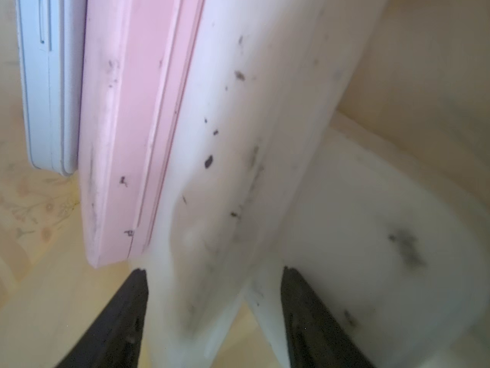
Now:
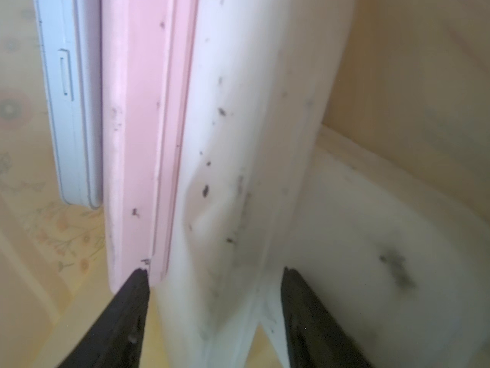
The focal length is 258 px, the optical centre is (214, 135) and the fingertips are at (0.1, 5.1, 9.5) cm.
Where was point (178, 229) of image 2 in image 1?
[165, 201]
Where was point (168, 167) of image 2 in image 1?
[163, 134]
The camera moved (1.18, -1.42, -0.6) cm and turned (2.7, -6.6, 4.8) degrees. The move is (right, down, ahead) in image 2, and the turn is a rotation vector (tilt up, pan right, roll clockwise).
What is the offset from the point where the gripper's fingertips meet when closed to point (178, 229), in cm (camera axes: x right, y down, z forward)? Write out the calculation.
Same point in image 1: (165, 201)
Lens distortion: small, but non-square pixels can throw off triangulation
Depth ~ 11.9 cm
Right of the camera ~ -1.7 cm
Down from the camera ~ 4.0 cm
From the fingertips = (right, down, depth) - fingertips = (-1.7, 4.0, 11.9) - (0.1, 5.1, 9.5) = (-1.8, -1.1, 2.4) cm
Would closing now pinch that exact spot? no
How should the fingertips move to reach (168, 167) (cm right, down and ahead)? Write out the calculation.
Same point in image 1: (163, 134)
Lens distortion: small, but non-square pixels can throw off triangulation
Depth ~ 11.4 cm
Right of the camera = (x - centre x) * depth / focal length = (168 - 214) * 11.4 / 258 = -2.0 cm
Down from the camera = (y - centre y) * depth / focal length = (167 - 135) * 11.4 / 258 = 1.4 cm
From the fingertips = (right, down, depth) - fingertips = (-2.0, 1.4, 11.4) - (0.1, 5.1, 9.5) = (-2.1, -3.7, 1.9) cm
Would closing now pinch that exact spot? no
